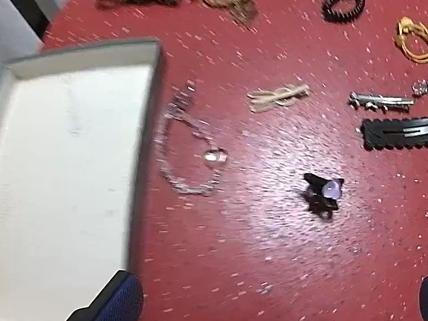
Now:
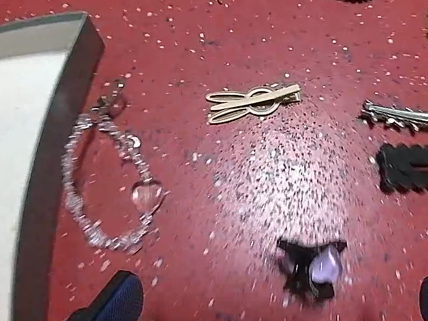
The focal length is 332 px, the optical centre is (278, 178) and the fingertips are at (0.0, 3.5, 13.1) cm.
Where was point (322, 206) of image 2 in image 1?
[327, 159]
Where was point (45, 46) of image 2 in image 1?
[123, 62]
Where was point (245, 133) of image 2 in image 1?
[275, 117]
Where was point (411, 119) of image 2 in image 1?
[382, 103]
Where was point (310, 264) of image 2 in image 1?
[323, 187]
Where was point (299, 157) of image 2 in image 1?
[310, 130]
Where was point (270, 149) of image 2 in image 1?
[292, 126]
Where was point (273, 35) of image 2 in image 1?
[287, 51]
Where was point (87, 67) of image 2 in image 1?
[160, 77]
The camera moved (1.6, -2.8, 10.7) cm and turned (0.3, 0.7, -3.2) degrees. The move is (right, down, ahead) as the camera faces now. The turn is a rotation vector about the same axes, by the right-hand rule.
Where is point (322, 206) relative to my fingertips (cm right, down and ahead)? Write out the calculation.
Same point in image 1: (327, 159)
Lens distortion: small
Corrected for the turn = (327, 159) rotated by (-0.3, -0.7, 3.2) degrees = (324, 163)
Disparity in y = 163 - 206 = -43 px
Pixels from centre = 163 - 178 = -15 px
Depth = (focal length * move down - pixels from centre * move ahead) / disparity = (332 * (-2.8) - (-15) * 10.7) / (-43) = (-929.6 - (-160.5)) / (-43) = -769.1 / (-43) = 17.9 cm
Right of the camera = (x - centre x) * depth / focal length = (322 - 278) * 17.9 / 332 = 2.4 cm
Down from the camera = (y - centre y) * depth / focal length = (206 - 178) * 17.9 / 332 = 1.5 cm
Offset = (right, down, depth) - fingertips = (2.4, 1.5, 17.9) - (0.0, 3.5, 13.1) = (2.4, -2.0, 4.8) cm
If I closed now, would that point be between the fingertips? no
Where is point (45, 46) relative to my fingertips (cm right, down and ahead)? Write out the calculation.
Same point in image 1: (123, 62)
Lens distortion: too large to triangulate
Estimated depth ≈ 19.1 cm
Right of the camera ≈ -17.7 cm
Down from the camera ≈ -10.0 cm
Offset = (right, down, depth) - fingertips = (-17.7, -10.0, 19.1) - (0.0, 3.5, 13.1) = (-17.7, -13.5, 6.0) cm
If I closed now, would that point be between the fingertips? no
